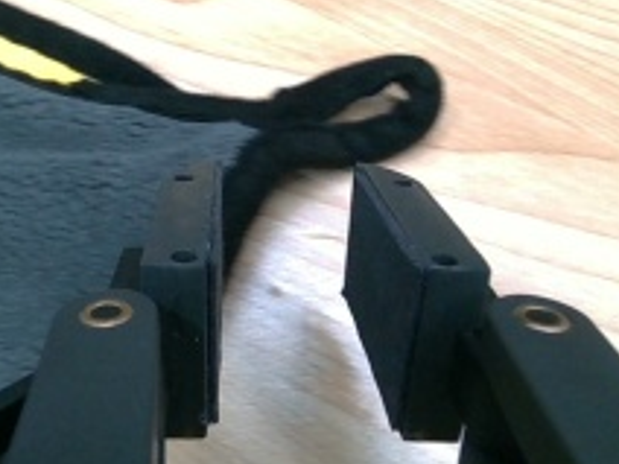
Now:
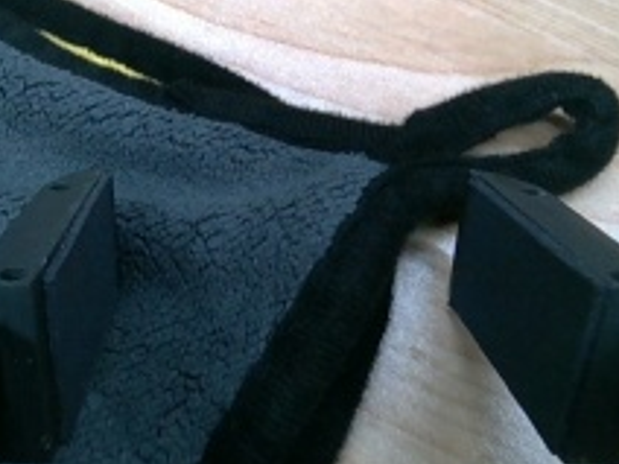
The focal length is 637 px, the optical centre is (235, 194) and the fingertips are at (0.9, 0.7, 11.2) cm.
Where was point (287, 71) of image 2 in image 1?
[189, 69]
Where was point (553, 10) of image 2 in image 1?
[408, 32]
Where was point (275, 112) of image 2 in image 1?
[168, 96]
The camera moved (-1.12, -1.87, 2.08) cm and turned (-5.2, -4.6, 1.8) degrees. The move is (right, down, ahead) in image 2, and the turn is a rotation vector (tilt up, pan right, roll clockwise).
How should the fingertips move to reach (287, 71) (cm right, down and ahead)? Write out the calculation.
Match in image 1: (189, 69)
Lens distortion: small
Without the rotation = (189, 69) rotated by (5.2, 4.6, -1.8) degrees = (235, 9)
Parallax in y = 9 - 71 = -62 px
Pixels from centre = 9 - 194 = -185 px
Depth = (focal length · move down - pixels from centre · move ahead) / parallax = (637 · (-1.87) - (-185) · 2.08) / (-62) = (-1191.19 - (-384.8)) / (-62) = -806.39 / (-62) = 13.0 cm
Right of the camera = (x - centre x) · depth / focal length = (287 - 235) · 13.0 / 637 = 1.1 cm
Down from the camera = (y - centre y) · depth / focal length = (71 - 194) · 13.0 / 637 = -2.5 cm
From the fingertips = (right, down, depth) - fingertips = (1.1, -2.5, 13.0) - (0.9, 0.7, 11.2) = (0.2, -3.2, 1.8) cm
Would the fingertips close on that exact spot? no
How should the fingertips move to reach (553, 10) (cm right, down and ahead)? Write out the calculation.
Match in image 1: (408, 32)
Lens distortion: small
Without the rotation = (408, 32) rotated by (5.2, 4.6, -1.8) degrees = (464, -43)
Parallax in x = 464 - 553 = -89 px
Pixels from centre = 464 - 235 = 229 px
Depth = (focal length · move right - pixels from centre · move ahead) / parallax = (637 · (-1.12) - 229 · 2.08) / (-89) = (-713.44 - 476.32) / (-89) = -1189.76 / (-89) = 13.4 cm
Right of the camera = (x - centre x) · depth / focal length = (553 - 235) · 13.4 / 637 = 6.7 cm
Down from the camera = (y - centre y) · depth / focal length = (10 - 194) · 13.4 / 637 = -3.9 cm
From the fingertips = (right, down, depth) - fingertips = (6.7, -3.9, 13.4) - (0.9, 0.7, 11.2) = (5.8, -4.6, 2.2) cm
Would the fingertips close on that exact spot? no
